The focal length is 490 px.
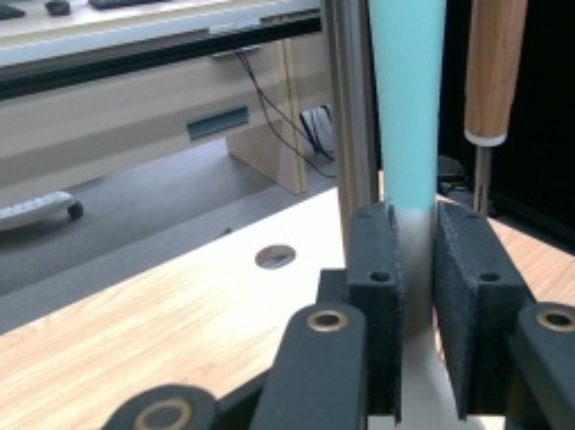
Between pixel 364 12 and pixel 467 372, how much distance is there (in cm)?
14.1

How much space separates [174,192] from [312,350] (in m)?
2.021

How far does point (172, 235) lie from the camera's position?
1.771 m

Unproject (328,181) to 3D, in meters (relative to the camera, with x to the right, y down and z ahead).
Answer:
(0.168, -0.135, 1.962)

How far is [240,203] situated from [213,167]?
0.353m

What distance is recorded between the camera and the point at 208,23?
1446 millimetres

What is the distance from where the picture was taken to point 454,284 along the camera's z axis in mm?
81

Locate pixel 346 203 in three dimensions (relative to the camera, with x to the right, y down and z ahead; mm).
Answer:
(27, -5, 219)

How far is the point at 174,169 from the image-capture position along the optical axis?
2205mm

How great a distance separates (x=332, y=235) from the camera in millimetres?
624

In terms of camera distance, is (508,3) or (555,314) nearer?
(555,314)

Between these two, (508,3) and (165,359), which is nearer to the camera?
(508,3)

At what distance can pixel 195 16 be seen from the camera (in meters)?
1.431

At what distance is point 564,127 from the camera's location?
3.036ft

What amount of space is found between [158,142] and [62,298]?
1.763 feet

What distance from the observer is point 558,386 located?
0.176ft

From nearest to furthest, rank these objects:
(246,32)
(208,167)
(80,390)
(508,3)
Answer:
(508,3), (80,390), (246,32), (208,167)
